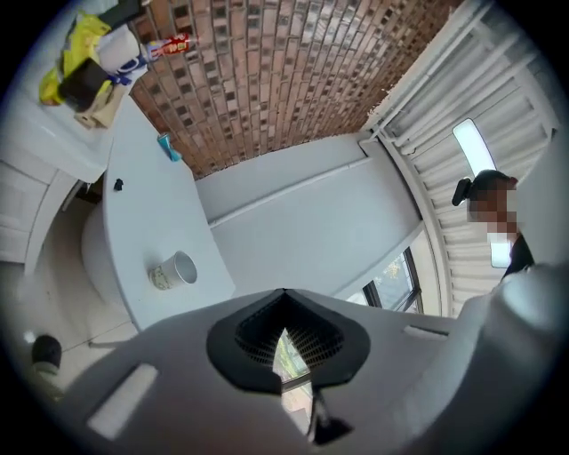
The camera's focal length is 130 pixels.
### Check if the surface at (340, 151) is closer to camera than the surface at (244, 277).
No

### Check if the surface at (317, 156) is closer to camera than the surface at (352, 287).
No

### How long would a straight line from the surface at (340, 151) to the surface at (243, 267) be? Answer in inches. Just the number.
55.5

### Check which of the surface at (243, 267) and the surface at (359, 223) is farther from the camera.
surface at (359, 223)

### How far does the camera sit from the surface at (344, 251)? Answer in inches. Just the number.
41.0

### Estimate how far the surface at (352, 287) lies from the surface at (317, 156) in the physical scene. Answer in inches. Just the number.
47.1

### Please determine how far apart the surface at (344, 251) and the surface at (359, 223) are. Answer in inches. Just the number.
11.8

